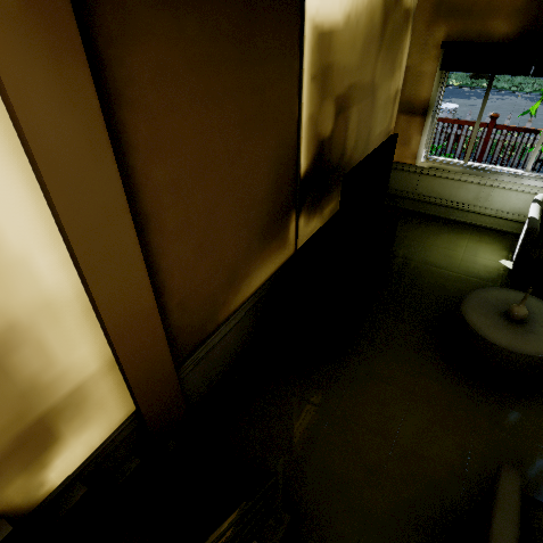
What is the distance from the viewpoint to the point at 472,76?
17.8 meters

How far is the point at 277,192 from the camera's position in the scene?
9.41 feet

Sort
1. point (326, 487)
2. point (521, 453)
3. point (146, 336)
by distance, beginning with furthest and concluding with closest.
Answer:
point (521, 453)
point (326, 487)
point (146, 336)

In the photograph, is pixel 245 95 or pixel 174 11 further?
pixel 245 95

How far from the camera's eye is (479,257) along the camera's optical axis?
15.2 feet

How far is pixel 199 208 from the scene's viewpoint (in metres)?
2.13

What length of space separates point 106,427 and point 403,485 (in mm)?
1955

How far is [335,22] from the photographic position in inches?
114

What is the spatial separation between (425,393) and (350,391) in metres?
0.63

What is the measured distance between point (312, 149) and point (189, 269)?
1652 millimetres

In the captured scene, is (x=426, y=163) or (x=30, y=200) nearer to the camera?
(x=30, y=200)

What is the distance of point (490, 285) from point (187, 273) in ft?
11.9

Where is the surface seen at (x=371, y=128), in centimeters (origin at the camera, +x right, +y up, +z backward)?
(118, 167, -440)

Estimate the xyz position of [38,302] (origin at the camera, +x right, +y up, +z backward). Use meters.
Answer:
(-0.92, -0.13, -1.44)

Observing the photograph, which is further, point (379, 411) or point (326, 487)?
point (379, 411)

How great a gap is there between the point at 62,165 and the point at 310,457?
235 centimetres

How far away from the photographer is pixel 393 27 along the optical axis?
403cm

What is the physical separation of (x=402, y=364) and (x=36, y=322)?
2.85 meters

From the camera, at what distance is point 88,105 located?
1363 mm

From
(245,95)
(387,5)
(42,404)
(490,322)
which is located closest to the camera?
(42,404)

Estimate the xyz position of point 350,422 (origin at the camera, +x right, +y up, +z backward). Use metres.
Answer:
(0.62, -1.20, -2.78)

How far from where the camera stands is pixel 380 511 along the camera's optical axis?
2.25m

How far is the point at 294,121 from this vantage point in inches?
109
